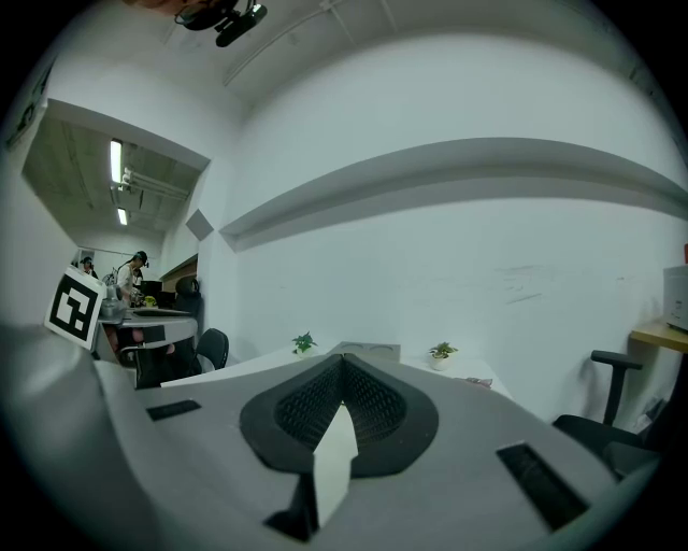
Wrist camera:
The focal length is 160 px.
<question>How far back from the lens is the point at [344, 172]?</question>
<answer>59cm</answer>
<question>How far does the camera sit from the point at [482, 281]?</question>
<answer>46cm</answer>
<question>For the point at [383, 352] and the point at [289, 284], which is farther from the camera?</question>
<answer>the point at [289, 284]</answer>
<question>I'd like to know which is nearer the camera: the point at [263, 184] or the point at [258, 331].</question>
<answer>the point at [263, 184]</answer>
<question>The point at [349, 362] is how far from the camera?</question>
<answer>9cm</answer>
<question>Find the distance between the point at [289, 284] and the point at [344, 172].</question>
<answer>61cm</answer>
